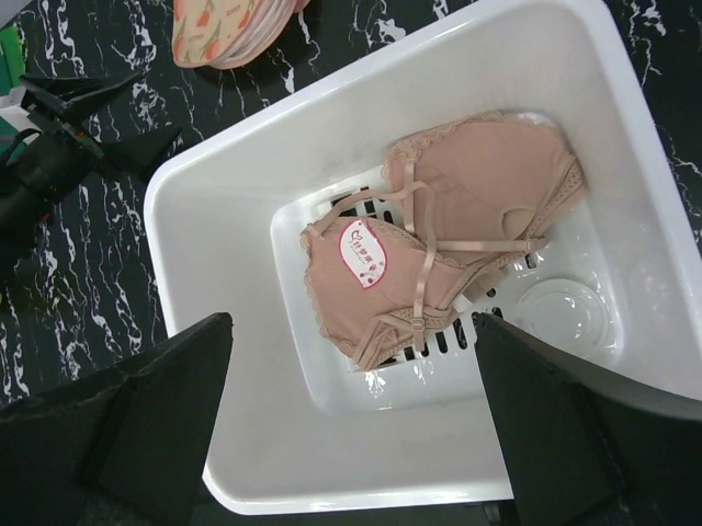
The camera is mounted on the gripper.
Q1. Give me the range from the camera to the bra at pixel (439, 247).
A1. 347 mm

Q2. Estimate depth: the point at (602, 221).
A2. 326 mm

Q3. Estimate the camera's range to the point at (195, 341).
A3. 118 mm

